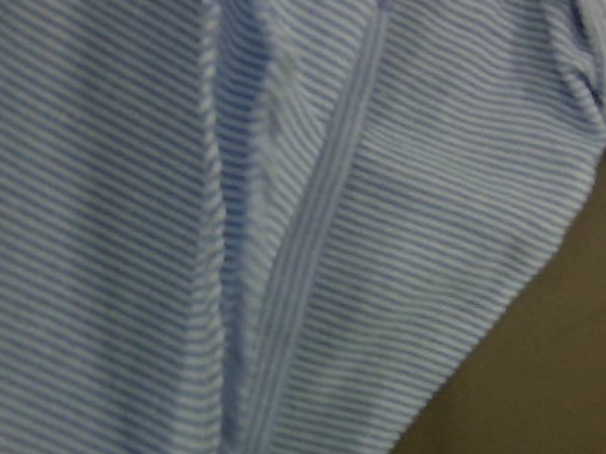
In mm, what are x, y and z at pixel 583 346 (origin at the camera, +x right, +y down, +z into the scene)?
(80, 34, 195)

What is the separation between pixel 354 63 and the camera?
168 mm

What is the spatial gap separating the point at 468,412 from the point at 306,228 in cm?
7.0

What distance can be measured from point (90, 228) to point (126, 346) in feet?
0.09

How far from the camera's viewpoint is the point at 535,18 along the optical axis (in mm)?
182

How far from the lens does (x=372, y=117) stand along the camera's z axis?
0.17m

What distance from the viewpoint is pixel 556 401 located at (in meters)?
0.19

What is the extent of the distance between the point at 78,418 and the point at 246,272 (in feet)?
0.16

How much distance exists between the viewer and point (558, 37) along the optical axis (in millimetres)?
179

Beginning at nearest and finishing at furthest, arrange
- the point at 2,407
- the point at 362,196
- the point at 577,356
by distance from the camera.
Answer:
the point at 2,407, the point at 362,196, the point at 577,356

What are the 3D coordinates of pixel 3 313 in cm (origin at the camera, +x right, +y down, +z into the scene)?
(-6.2, 1.8, 14.8)

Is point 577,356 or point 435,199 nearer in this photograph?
point 435,199

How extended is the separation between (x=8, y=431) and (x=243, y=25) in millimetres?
101

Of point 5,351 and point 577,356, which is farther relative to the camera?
point 577,356

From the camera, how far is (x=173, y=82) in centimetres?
15.7

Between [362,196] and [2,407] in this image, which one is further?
[362,196]

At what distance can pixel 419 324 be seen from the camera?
17.4cm

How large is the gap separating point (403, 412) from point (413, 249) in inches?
1.67

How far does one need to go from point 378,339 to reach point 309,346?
0.059ft

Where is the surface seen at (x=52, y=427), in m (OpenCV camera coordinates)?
(-0.053, 0.043, 0.149)

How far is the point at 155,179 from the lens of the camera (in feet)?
0.51

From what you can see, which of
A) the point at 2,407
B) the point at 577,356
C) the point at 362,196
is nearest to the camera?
the point at 2,407

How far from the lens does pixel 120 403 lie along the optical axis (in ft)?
0.50
